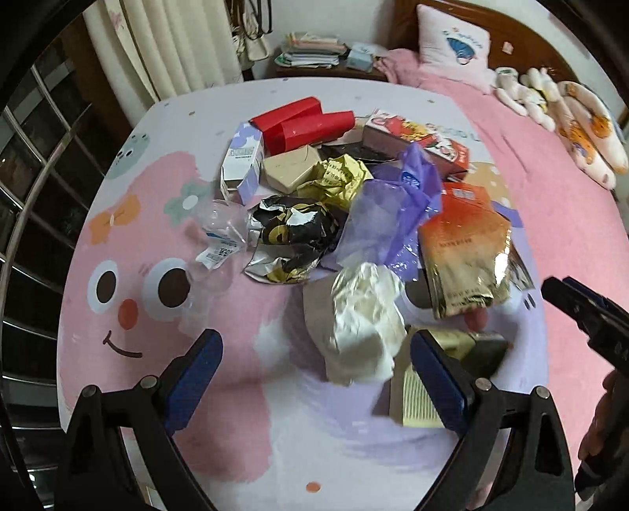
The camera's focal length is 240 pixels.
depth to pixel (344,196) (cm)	19
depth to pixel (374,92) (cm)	35
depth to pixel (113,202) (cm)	26
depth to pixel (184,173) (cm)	27
